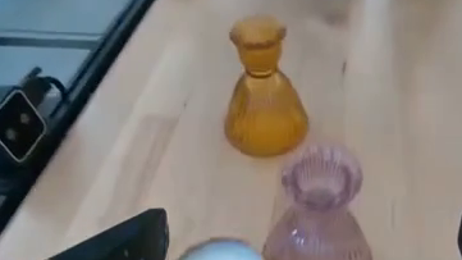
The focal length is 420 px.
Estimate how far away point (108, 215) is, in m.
0.294
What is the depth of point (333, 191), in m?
0.193
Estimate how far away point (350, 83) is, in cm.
37.7
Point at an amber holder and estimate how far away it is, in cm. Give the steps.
Position in the image: (261, 91)
Edges: (266, 16), (266, 156)
Size in pixels = 156 - 16 = 140 px
Real size: about 10.2 cm
Depth = focal length * real size / size in pixels = 420 * 10.2 / 140 = 30.6 cm
